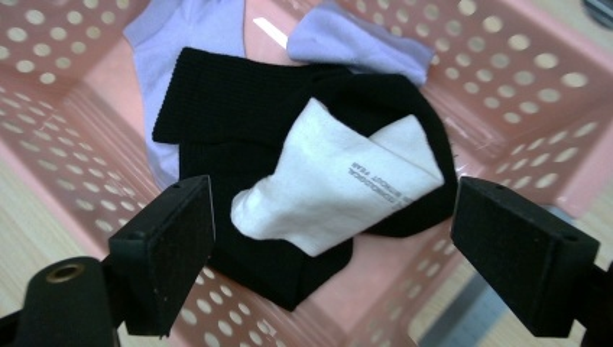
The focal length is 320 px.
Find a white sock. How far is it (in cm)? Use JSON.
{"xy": [347, 177], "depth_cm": 16.1}
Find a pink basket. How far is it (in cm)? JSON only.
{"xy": [516, 90], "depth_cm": 17.1}
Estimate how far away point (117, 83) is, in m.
0.236
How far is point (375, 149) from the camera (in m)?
0.162
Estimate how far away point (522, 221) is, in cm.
7.1
